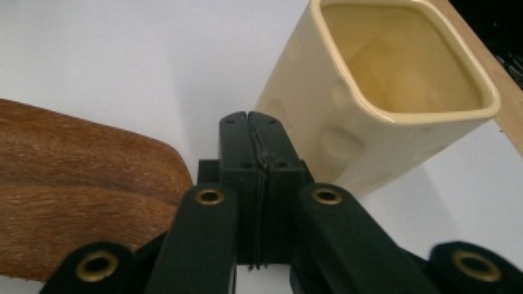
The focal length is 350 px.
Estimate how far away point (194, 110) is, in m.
0.255
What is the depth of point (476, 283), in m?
0.051
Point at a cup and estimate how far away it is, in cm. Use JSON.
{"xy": [380, 89], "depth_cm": 22.5}
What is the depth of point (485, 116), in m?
0.151
